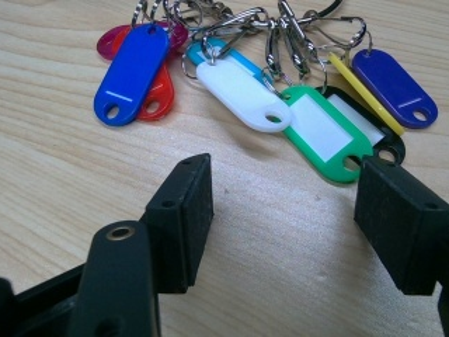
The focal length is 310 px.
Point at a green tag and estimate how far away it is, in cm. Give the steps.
Pixel: (330, 141)
Opposite edges: (303, 152), (342, 114)
Size in pixels = √((342 - 303)² + (152 - 114)²) = 54 px
True size ≈ 2.2 cm
Distance = focal length × true size / size in pixels = 310 × 2.2 / 54 = 12.6 cm
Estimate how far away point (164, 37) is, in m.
0.129
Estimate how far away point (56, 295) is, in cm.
6.2
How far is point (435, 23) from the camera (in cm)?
16.2
